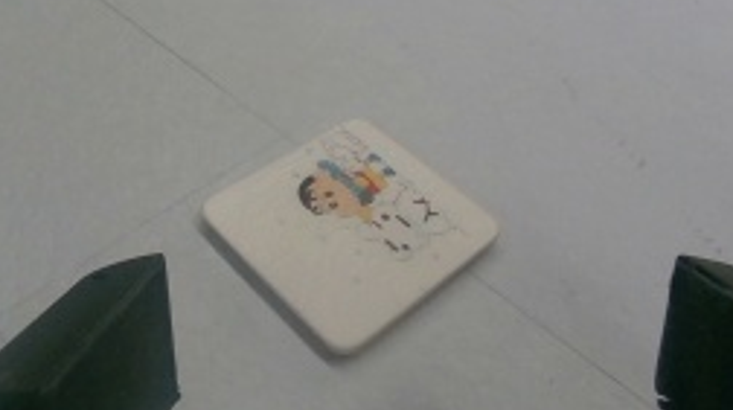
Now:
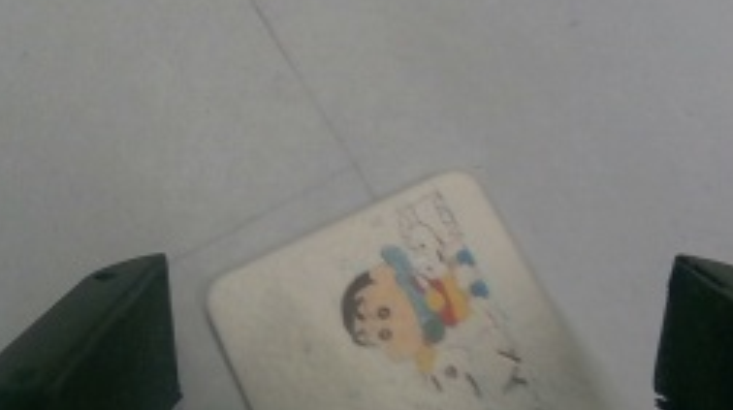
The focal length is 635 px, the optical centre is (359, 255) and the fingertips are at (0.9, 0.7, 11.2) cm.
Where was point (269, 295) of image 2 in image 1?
[246, 199]
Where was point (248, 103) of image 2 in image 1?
[203, 115]
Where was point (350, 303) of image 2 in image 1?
[304, 193]
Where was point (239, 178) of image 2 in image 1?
[207, 154]
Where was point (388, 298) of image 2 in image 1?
[329, 186]
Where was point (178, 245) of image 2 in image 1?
[172, 197]
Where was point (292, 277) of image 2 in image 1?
[260, 187]
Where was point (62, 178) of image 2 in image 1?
[77, 175]
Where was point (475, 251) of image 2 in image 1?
[379, 153]
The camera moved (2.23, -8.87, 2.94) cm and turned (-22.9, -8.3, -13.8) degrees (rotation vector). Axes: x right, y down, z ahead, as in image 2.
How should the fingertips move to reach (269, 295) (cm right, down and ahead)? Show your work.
Match in image 1: (246, 199)
Lens distortion: small
With the camera's turn undone = (246, 199) rotated by (22.9, 8.3, 13.8) degrees = (383, -95)
Disparity in y = -95 - 295 = -390 px
Pixels from centre = -95 - 255 = -350 px
Depth = (focal length · move down - pixels from centre · move ahead) / disparity = (635 · (-8.87) - (-350) · 2.94) / (-390) = (-5632.45 - (-1029)) / (-390) = -4603.45 / (-390) = 11.8 cm
Right of the camera = (x - centre x) · depth / focal length = (269 - 359) · 11.8 / 635 = -1.7 cm
Down from the camera = (y - centre y) · depth / focal length = (295 - 255) · 11.8 / 635 = 0.7 cm
Offset = (right, down, depth) - fingertips = (-1.7, 0.7, 11.8) - (0.9, 0.7, 11.2) = (-2.6, 0.0, 0.6) cm
Is that point where the fingertips would close? maybe
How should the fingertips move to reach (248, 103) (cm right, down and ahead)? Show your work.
Match in image 1: (203, 115)
Lens distortion: small
With the camera's turn undone = (203, 115) rotated by (22.9, 8.3, 13.8) degrees = (355, -216)
Disparity in y = -216 - 103 = -319 px
Pixels from centre = -216 - 255 = -471 px
Depth = (focal length · move down - pixels from centre · move ahead) / disparity = (635 · (-8.87) - (-471) · 2.94) / (-319) = (-5632.45 - (-1384.74)) / (-319) = -4247.71 / (-319) = 13.3 cm
Right of the camera = (x - centre x) · depth / focal length = (248 - 359) · 13.3 / 635 = -2.3 cm
Down from the camera = (y - centre y) · depth / focal length = (103 - 255) · 13.3 / 635 = -3.2 cm
Offset = (right, down, depth) - fingertips = (-2.3, -3.2, 13.3) - (0.9, 0.7, 11.2) = (-3.2, -3.9, 2.1) cm
Is that point where the fingertips would close? no
